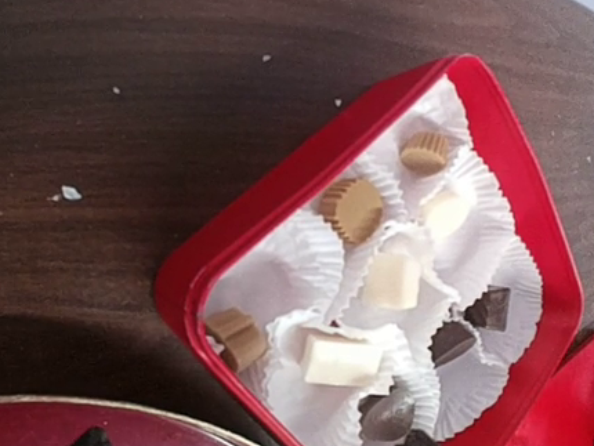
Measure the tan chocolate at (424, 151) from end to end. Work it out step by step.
True span ≈ 2.3 cm
Edges: (424, 131), (424, 176)
Span in the image = 176 - 131 = 45 px
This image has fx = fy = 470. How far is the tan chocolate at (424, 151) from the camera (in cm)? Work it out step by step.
Distance from the camera = focal length · true span / span in the image = 470 · 2.3 / 45 = 24.0 cm
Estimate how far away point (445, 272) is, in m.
0.24
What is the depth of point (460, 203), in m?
0.23
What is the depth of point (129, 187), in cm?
19.1
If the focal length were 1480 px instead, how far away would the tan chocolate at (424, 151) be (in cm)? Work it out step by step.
Distance from the camera = focal length · true span / span in the image = 1480 · 2.3 / 45 = 75.6 cm
